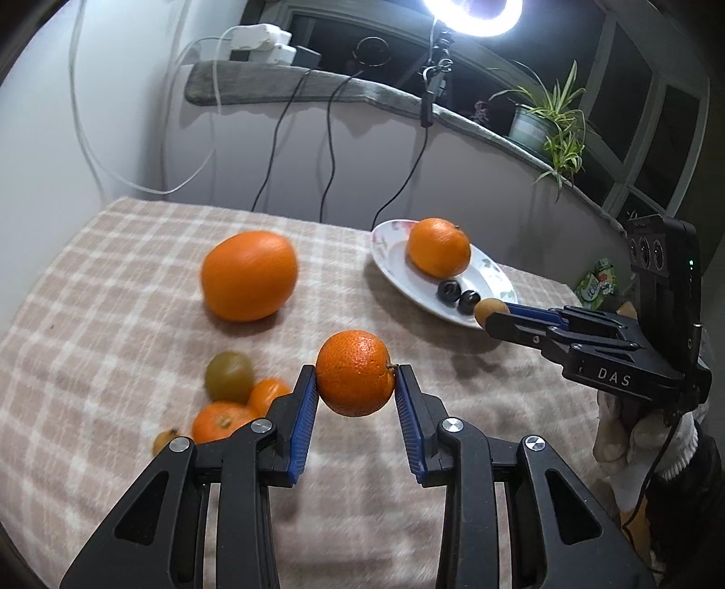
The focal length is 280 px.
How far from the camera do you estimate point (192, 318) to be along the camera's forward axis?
0.184 meters

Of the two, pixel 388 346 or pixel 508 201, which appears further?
pixel 508 201

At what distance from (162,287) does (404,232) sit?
0.265 metres

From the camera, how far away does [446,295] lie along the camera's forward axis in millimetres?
270

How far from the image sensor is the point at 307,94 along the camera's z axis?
1.147 ft

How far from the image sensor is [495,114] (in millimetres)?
918

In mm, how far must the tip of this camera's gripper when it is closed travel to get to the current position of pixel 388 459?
68

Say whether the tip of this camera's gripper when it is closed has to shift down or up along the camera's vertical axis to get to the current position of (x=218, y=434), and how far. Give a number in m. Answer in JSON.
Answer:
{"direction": "down", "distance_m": 0.027}

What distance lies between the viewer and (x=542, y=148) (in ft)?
1.520

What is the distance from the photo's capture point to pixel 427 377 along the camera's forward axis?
0.688 feet

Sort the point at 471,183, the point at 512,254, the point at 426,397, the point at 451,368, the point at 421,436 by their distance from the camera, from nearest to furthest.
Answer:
the point at 421,436
the point at 426,397
the point at 451,368
the point at 471,183
the point at 512,254

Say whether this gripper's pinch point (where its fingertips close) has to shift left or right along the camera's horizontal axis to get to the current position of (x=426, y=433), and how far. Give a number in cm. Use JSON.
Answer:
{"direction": "right", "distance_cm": 2.0}

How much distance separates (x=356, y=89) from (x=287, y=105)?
11.3 cm

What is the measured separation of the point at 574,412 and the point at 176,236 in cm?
46.6

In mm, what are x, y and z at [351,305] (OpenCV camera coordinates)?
(-4, 4, 246)

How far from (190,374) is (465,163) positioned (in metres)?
0.540

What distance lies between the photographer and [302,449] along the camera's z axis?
78 millimetres

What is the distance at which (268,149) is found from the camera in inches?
16.28

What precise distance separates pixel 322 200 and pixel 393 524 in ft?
1.638

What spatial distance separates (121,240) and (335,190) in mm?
374

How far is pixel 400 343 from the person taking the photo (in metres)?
0.229

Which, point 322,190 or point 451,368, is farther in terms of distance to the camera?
point 322,190

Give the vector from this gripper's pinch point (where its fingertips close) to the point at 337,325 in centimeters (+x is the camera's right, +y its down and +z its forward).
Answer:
(-1.5, -1.5, 9.3)

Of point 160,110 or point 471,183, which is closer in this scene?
point 160,110

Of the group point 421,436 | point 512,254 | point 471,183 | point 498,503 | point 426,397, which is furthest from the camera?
point 512,254

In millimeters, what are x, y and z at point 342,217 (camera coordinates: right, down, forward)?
(-28, -163, 526)

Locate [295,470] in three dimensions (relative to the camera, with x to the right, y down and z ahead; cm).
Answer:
(-1.7, 4.7, 6.6)
